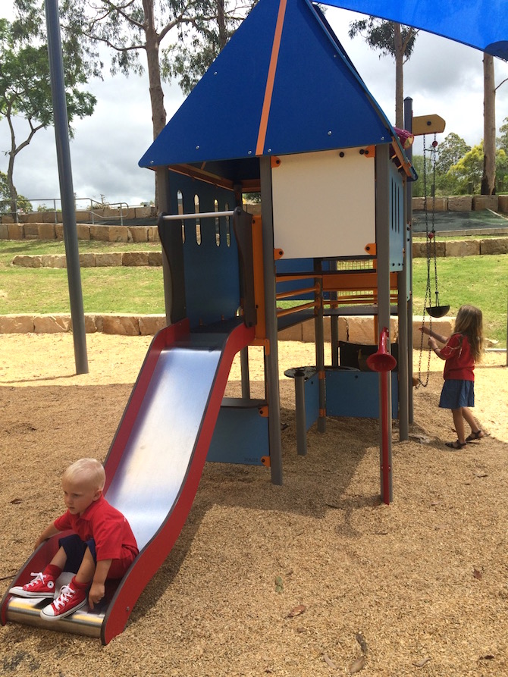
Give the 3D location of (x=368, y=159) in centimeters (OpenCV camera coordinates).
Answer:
(72, -111, 356)

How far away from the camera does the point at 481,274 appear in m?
11.5

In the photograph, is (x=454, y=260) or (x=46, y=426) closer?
(x=46, y=426)

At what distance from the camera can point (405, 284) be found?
16.0 feet

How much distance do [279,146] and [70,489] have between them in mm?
2396

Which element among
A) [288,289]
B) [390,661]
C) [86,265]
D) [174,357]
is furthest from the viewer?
[86,265]

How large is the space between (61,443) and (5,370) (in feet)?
11.1

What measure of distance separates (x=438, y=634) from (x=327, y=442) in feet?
8.32

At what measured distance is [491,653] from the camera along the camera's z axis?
2193 mm

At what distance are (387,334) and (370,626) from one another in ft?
5.93

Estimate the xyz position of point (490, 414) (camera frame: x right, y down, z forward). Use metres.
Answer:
(2.29, 0.73, 5.52)

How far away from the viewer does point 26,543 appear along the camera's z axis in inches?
126

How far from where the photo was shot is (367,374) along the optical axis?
5043mm

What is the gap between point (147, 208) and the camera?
23.3m

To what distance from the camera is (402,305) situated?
16.1 feet

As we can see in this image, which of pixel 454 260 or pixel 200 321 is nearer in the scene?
pixel 200 321

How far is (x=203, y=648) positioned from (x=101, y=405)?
412 cm

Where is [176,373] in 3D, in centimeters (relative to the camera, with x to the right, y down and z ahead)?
(-47, 21, 348)

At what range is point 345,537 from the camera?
3.18 m

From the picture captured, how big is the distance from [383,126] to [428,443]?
2.65 meters

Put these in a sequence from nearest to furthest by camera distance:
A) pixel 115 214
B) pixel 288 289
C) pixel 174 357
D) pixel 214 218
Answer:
pixel 174 357 → pixel 214 218 → pixel 288 289 → pixel 115 214

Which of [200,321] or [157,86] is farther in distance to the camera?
[157,86]

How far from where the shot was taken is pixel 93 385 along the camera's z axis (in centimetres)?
698
